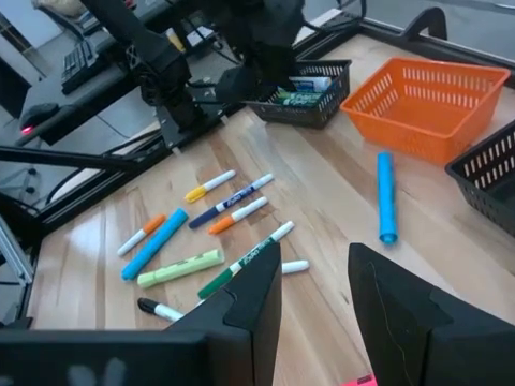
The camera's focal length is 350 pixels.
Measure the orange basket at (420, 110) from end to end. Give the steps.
Real size ≈ 16.5 cm
Edges: (344, 101), (490, 118)
Apparent size = √((490 - 344)² + (118 - 101)²) = 147 px
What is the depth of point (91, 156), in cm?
61.3
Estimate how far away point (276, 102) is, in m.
0.590
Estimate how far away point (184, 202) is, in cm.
54.1
